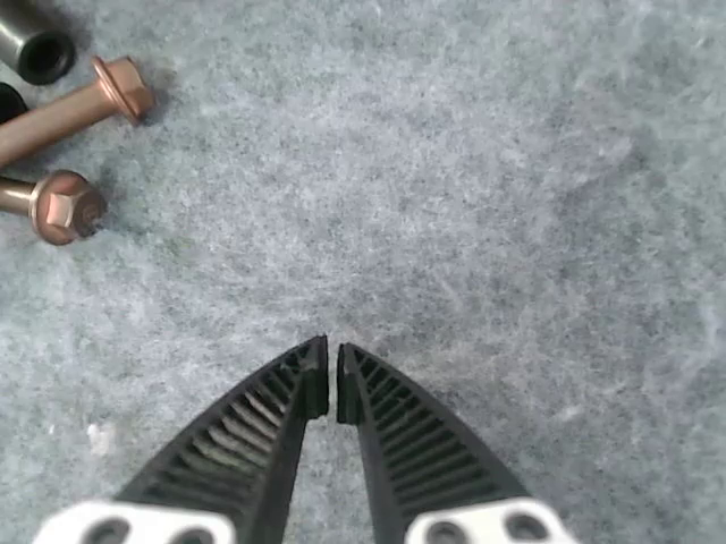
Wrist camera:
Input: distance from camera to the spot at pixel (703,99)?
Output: 14 cm.
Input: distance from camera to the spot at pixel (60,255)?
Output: 15 cm.
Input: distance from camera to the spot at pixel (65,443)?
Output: 14 cm.
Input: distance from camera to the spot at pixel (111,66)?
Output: 14 cm.
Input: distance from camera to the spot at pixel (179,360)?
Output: 14 cm.
